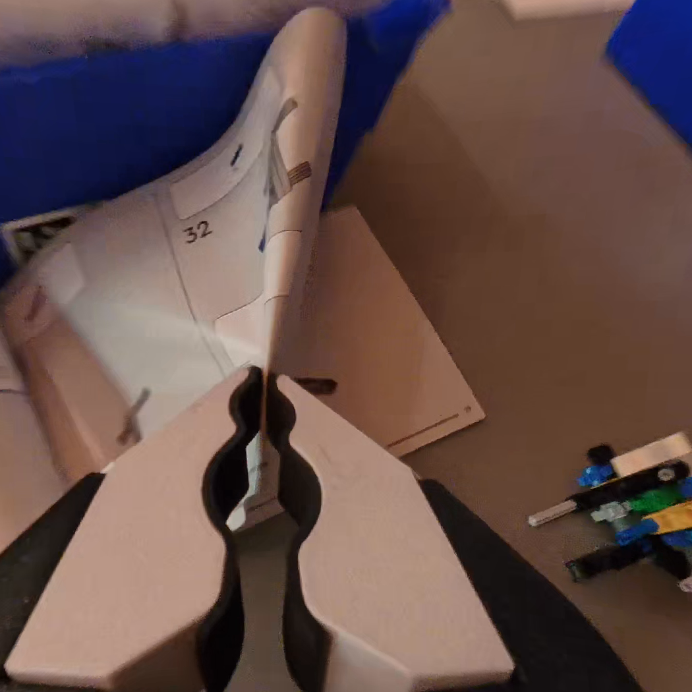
Input: How far apart are the half-built lego model at (674,519) and pixel (126,366) in real space, point to point? Tell me briefly.
Output: Roughly 21.1 cm.
Input: how far is it pixel (339,350) to pixel (281,610)
Tell me briefly.
Output: Around 11.6 cm.
Input: Out of pixel (281,610) and pixel (644,470), which one is the farther away? Tell me briefly.
Output: That would be pixel (644,470).
Input: In the actual world, pixel (488,468) is how far from pixel (654,625)? Tell me briefly.
Output: Best guess: 9.4 cm.
Input: Estimate depth: pixel (126,366). Tell me briefly.
Output: Approximately 19.5 cm.
